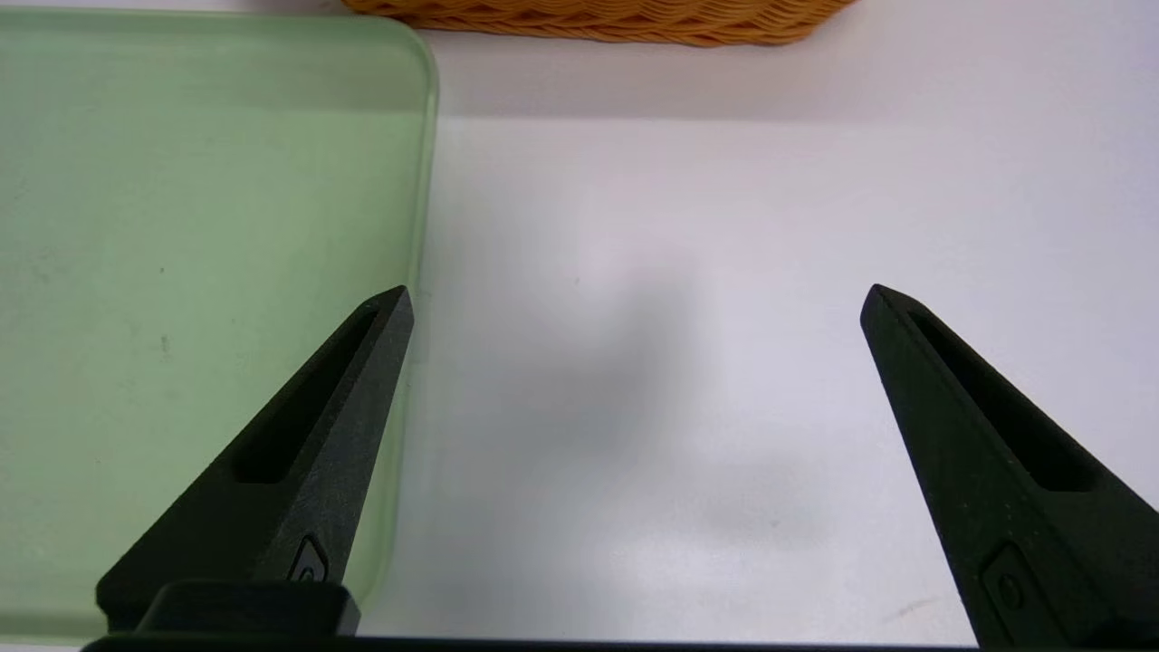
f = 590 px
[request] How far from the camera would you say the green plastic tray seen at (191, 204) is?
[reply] 26.4 cm.
